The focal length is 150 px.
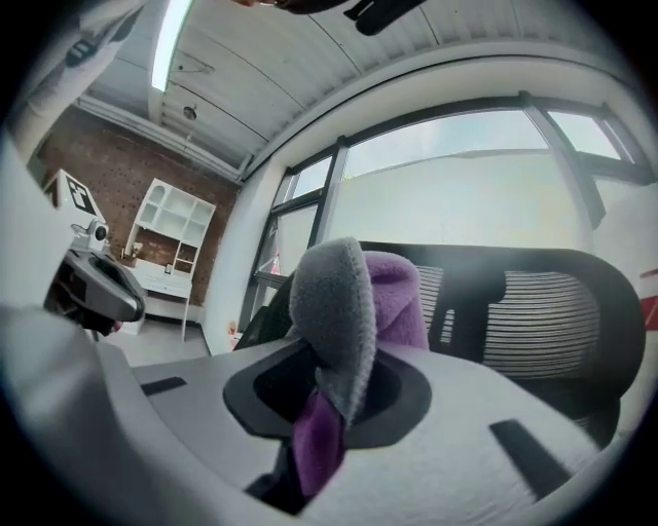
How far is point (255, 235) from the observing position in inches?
68.51

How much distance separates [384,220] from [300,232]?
2.935 ft

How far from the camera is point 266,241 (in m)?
1.78

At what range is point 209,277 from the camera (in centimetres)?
219.8

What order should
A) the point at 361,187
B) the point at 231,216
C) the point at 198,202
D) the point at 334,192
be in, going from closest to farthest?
the point at 361,187
the point at 334,192
the point at 198,202
the point at 231,216

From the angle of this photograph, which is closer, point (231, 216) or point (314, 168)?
point (314, 168)

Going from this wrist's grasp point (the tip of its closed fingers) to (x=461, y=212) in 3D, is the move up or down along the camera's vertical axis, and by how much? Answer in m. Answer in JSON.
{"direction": "up", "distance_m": 0.303}

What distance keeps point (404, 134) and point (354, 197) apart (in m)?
0.74

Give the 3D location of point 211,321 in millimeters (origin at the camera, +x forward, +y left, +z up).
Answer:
(1628, 1521, -787)

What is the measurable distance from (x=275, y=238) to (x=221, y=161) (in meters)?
1.64

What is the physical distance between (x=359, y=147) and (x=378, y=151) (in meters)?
0.28

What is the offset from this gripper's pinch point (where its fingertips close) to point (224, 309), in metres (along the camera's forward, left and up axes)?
(1.363, 1.149, -0.497)

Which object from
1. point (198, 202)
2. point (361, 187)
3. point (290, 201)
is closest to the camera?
point (361, 187)

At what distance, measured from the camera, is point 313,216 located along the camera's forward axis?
1487mm

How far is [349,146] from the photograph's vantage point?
4.598 feet

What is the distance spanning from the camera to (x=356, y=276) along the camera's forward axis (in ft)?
0.24

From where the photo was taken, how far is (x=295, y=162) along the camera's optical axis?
6.213 ft

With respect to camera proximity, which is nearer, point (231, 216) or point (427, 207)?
point (427, 207)

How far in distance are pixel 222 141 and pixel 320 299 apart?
10.200ft

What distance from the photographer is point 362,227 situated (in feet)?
3.41

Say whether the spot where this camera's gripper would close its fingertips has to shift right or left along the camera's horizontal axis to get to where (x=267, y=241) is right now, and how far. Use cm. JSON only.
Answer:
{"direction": "left", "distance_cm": 74.5}

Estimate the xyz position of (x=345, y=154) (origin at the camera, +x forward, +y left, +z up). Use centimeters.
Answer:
(137.6, -15.7, 105.0)

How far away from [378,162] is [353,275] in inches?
54.04

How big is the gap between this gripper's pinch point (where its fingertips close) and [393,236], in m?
0.89

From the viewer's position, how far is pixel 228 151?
2059mm

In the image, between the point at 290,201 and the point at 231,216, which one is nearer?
the point at 290,201

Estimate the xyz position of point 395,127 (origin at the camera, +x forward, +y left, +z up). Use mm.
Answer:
(1062, -571, 1158)
